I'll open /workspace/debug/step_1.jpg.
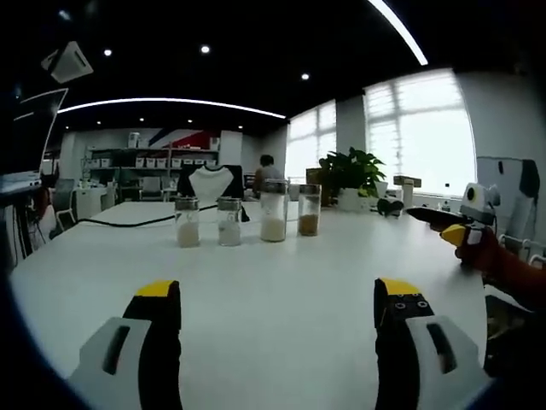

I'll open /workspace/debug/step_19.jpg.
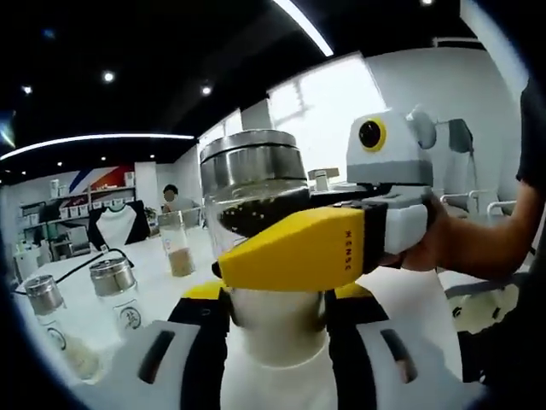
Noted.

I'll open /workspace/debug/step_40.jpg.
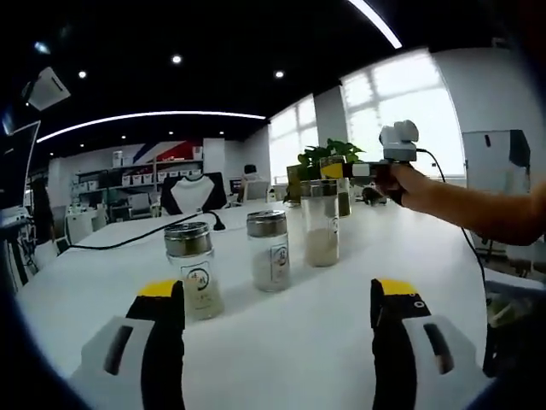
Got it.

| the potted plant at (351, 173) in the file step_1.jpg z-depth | 91.7 cm |
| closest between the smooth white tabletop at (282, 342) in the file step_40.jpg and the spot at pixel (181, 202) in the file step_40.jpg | the smooth white tabletop at (282, 342) in the file step_40.jpg |
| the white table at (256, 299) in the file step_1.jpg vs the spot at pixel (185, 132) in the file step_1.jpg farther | the spot at pixel (185, 132) in the file step_1.jpg |
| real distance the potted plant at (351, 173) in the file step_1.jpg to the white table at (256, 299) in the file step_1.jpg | 90.2 cm |
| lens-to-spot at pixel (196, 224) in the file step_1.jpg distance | 28.9 cm |
